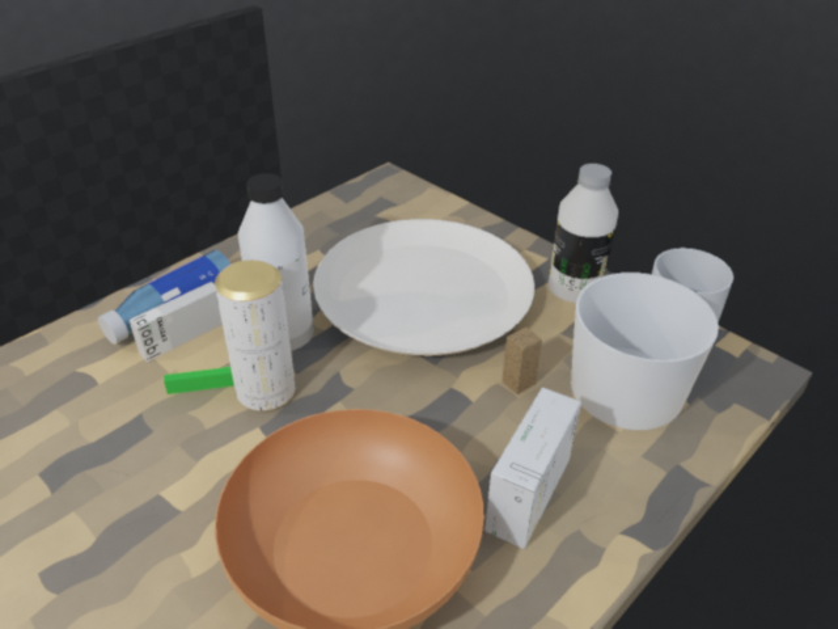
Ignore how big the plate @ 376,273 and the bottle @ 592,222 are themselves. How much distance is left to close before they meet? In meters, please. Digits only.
0.024

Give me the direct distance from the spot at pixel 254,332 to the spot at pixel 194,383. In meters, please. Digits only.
0.115

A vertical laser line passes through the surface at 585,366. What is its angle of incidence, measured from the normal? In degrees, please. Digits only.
85

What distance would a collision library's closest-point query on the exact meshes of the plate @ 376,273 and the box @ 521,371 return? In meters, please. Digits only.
0.030

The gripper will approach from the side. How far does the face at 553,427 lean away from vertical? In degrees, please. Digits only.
90

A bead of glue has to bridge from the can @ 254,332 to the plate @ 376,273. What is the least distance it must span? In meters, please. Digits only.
0.063

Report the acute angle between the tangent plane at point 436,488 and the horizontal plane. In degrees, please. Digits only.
39

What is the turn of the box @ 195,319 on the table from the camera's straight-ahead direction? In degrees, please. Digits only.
46

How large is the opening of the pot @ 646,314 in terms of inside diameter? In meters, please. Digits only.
0.115

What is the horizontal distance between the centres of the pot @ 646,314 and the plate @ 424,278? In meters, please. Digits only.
0.231

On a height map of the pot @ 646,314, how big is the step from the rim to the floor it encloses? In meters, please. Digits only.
0.084

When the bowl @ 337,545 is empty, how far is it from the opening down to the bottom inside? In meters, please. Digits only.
0.046

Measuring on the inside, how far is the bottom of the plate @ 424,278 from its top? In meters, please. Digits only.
0.019

